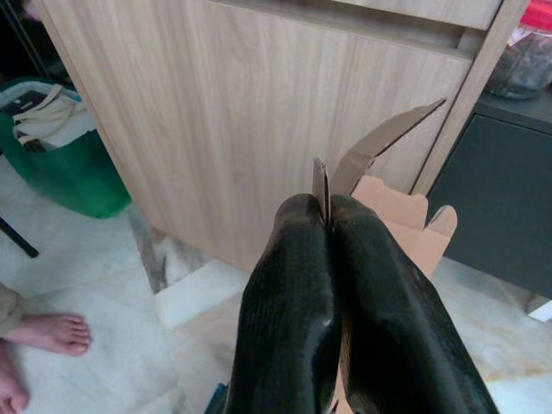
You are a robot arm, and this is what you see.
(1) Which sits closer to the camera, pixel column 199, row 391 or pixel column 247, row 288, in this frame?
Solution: Pixel column 247, row 288 is closer.
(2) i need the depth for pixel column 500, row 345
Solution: About 0.792 m.
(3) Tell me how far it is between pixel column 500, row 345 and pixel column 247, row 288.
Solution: About 0.955 m.
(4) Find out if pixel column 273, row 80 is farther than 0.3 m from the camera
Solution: yes
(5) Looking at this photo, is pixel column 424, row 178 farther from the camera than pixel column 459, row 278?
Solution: no
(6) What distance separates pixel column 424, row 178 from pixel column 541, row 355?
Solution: About 0.695 m.
